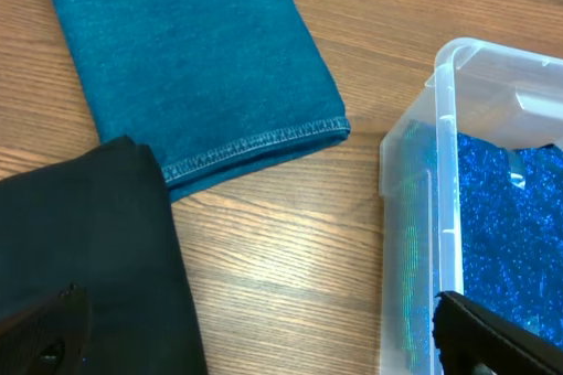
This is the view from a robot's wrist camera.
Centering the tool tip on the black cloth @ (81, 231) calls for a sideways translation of 0.130 m to the left.
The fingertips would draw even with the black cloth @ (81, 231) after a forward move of 0.145 m.
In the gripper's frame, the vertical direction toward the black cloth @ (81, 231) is down.
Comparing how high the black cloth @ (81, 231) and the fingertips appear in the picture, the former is higher.
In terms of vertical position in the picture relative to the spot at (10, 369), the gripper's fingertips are further up.
